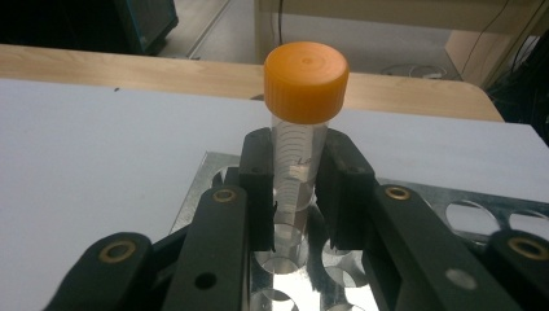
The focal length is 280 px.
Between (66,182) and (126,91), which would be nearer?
(66,182)

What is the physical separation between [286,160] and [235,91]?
0.856 ft

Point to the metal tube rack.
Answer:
(206,185)

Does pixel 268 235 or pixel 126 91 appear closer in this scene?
pixel 268 235

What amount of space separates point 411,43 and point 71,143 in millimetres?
2123

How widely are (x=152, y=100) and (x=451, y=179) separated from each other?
270 mm

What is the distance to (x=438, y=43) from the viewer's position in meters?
1.90

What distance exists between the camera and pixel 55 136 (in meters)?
0.24

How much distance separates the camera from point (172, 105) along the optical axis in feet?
0.88

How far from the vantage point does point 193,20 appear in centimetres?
203.1

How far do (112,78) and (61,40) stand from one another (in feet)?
3.64

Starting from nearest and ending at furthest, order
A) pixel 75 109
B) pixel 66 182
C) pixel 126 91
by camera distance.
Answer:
pixel 66 182 < pixel 75 109 < pixel 126 91

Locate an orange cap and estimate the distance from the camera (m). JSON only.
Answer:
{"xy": [304, 83], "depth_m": 0.055}

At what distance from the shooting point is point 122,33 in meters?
1.27

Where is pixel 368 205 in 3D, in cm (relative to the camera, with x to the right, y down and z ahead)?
(2.6, 1.4, 7.8)

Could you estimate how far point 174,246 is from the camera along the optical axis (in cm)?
6.9

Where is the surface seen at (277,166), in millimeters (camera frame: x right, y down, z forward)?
(1, 3, 79)

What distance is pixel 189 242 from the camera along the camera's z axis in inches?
2.25

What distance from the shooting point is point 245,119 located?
0.26m
